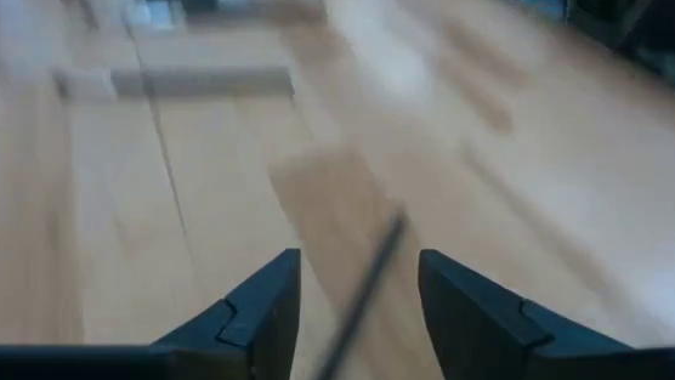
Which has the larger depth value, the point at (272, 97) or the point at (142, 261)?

the point at (272, 97)

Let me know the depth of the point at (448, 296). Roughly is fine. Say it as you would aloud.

nine centimetres

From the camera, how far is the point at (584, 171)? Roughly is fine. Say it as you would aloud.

nineteen centimetres

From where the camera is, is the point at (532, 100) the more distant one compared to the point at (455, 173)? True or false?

true

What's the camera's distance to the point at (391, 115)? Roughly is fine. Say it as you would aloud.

twenty-two centimetres

